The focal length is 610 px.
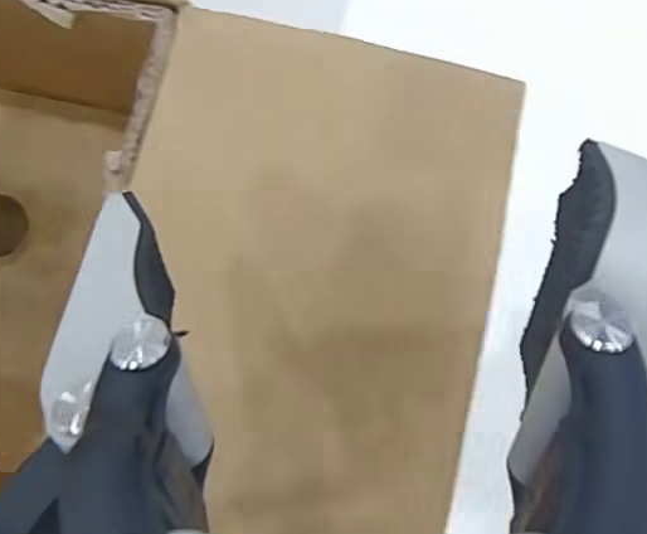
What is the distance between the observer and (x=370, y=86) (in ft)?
0.62

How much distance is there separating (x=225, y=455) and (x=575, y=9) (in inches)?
12.29

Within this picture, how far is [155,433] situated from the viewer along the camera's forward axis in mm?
85

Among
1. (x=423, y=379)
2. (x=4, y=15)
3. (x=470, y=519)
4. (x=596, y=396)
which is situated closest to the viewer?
(x=596, y=396)

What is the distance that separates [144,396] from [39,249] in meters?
0.32

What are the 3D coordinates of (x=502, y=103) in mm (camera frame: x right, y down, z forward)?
(56, -52, 184)

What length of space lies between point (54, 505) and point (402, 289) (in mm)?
115

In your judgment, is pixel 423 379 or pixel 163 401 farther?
pixel 423 379

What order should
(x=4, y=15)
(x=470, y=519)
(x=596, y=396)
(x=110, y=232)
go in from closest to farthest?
(x=596, y=396), (x=110, y=232), (x=4, y=15), (x=470, y=519)

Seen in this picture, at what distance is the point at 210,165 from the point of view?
0.636 feet

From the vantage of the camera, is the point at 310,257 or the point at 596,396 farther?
the point at 310,257

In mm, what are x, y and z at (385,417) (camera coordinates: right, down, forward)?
(17, 43, 181)

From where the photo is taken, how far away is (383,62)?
0.618ft

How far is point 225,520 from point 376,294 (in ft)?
0.26

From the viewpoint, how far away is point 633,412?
71 mm

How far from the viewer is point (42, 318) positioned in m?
0.36

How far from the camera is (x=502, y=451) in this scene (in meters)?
0.33

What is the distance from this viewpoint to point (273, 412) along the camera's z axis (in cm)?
18.6

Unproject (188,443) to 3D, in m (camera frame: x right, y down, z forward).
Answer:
(-0.020, 0.026, 0.094)

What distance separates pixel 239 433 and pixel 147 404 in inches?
4.08

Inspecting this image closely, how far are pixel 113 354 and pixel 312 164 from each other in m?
0.11

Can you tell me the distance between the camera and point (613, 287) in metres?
0.08

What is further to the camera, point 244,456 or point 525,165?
point 525,165
